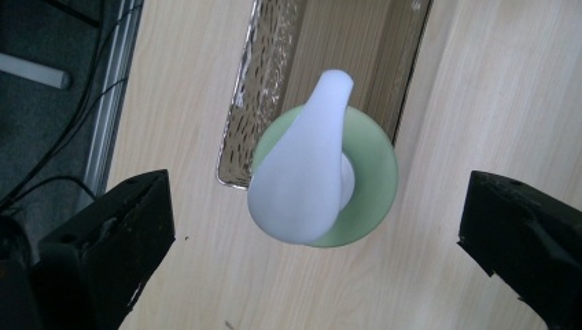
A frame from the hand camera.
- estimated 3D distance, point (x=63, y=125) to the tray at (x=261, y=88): 1223 mm
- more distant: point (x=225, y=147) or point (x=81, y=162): point (x=81, y=162)
